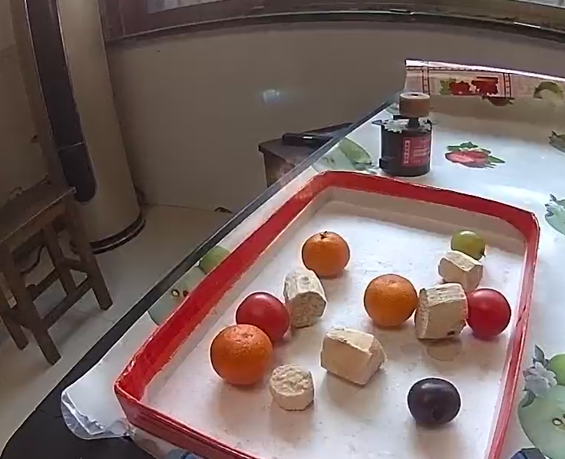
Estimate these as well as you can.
Who's closer to the camera, the green fruit at (467, 245) or the dark plum at (434, 400)? Answer: the dark plum
The surface at (434, 257) is how far from the camera (meters)? Answer: 0.37 m
Depth reading at the surface at (296, 67) (meters)? Answer: 1.70 m
How far from the camera would you say the wooden stool at (20, 218) is (meters)? Answer: 1.37 m
Which one's further back, the surface at (55, 31) or the cork lid at (414, 103)? Answer: the surface at (55, 31)
The surface at (76, 348) — depth (meters)? Answer: 1.48 m
